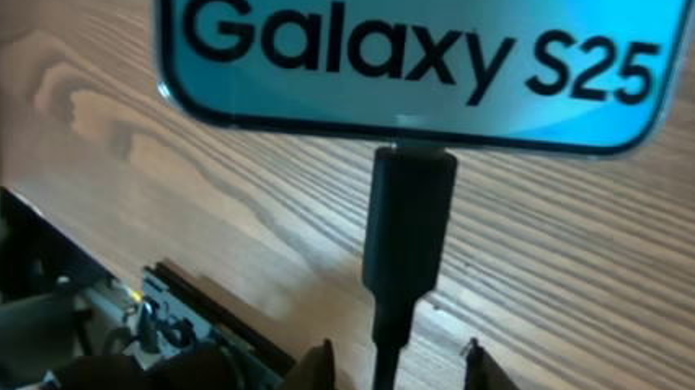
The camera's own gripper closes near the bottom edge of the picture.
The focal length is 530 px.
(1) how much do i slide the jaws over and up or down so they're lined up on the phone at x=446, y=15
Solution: About 0.6 cm to the right and 6.2 cm up.
